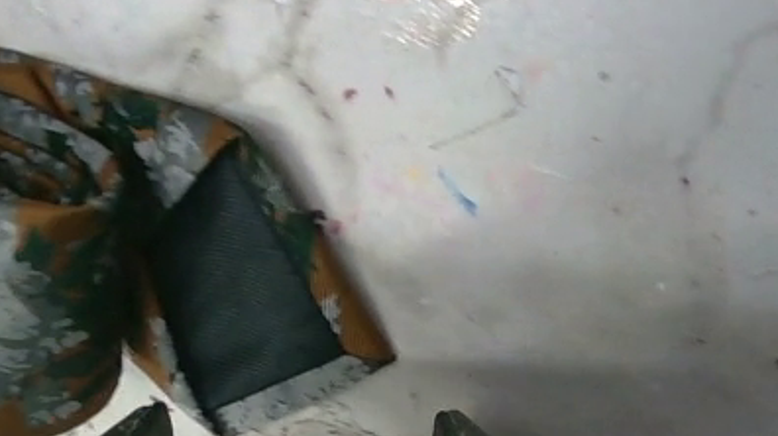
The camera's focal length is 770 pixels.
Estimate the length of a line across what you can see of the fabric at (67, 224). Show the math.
True size ≈ 8.8 cm
Edge pixels: (67, 67), (67, 429)
Size in pixels = 429 - 67 = 362 px
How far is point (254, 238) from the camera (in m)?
0.163
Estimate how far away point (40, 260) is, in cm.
15.4
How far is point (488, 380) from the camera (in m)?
0.148
